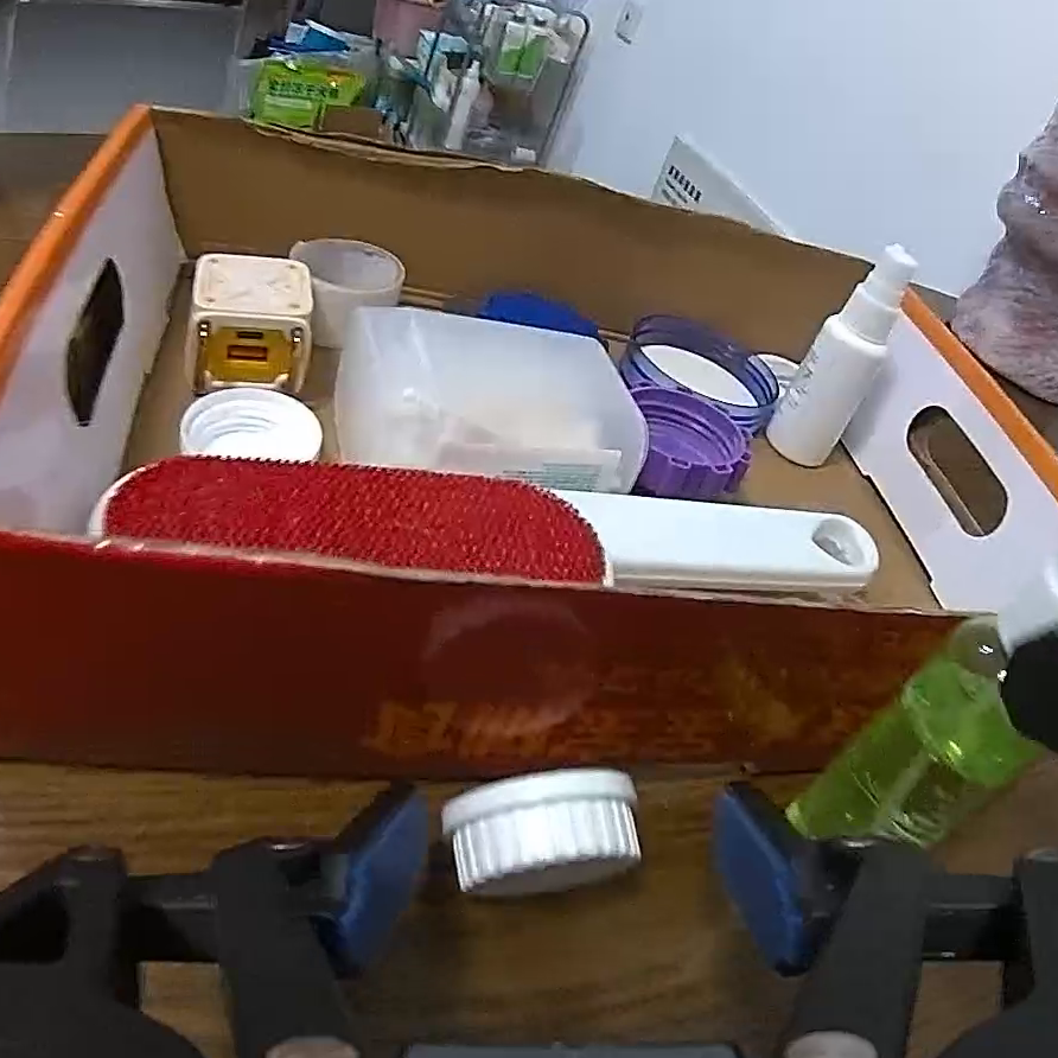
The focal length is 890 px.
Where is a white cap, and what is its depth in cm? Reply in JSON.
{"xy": [541, 837], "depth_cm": 15.8}
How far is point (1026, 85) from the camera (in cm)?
77.1
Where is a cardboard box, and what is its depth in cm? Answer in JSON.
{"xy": [344, 657], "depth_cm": 15.7}
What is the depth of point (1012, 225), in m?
0.525
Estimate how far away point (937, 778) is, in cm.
17.3
